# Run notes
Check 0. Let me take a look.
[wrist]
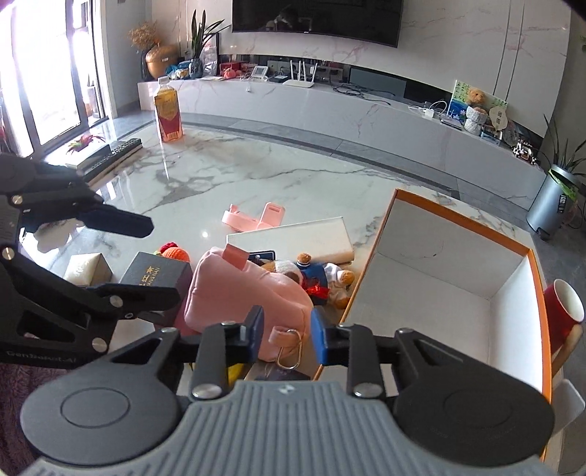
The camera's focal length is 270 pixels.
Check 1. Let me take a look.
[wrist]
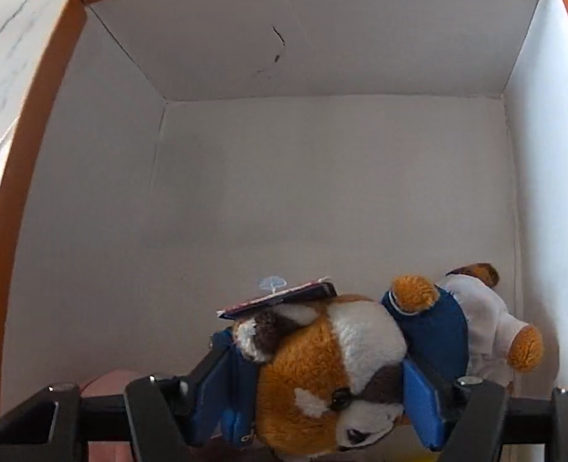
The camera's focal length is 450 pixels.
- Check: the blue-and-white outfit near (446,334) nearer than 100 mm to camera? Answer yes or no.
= no
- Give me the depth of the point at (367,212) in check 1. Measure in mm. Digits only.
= 242
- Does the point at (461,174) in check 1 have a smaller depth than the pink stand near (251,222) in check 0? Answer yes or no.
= yes
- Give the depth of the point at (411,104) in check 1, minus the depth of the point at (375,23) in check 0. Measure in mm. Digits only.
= -1010
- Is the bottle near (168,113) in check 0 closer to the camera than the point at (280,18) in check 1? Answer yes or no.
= no
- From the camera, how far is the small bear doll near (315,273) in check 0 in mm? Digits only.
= 332
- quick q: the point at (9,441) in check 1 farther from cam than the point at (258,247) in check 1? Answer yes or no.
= no
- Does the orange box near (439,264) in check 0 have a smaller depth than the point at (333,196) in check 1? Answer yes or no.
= no
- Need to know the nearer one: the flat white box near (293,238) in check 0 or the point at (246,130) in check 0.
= flat white box near (293,238) in check 0
